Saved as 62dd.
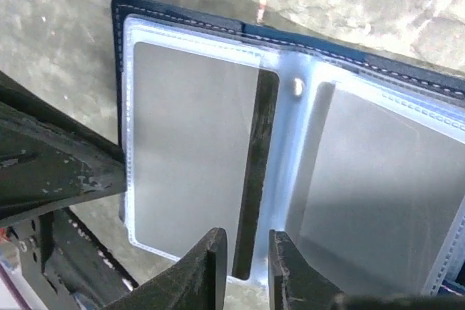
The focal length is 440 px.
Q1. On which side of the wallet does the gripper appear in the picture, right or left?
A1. left

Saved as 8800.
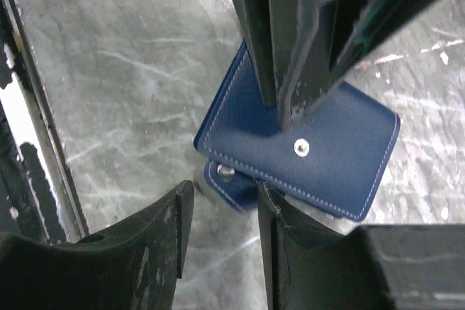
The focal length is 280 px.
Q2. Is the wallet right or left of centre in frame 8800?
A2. right

